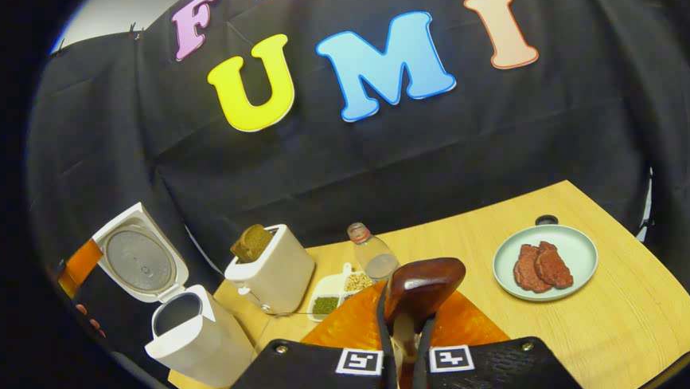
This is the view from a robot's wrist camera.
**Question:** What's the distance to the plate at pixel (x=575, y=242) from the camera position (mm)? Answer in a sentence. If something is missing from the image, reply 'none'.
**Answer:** It's about 332 mm away.

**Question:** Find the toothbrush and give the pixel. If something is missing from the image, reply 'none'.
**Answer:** none

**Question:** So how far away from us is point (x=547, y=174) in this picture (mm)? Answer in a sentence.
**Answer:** It's about 628 mm away.

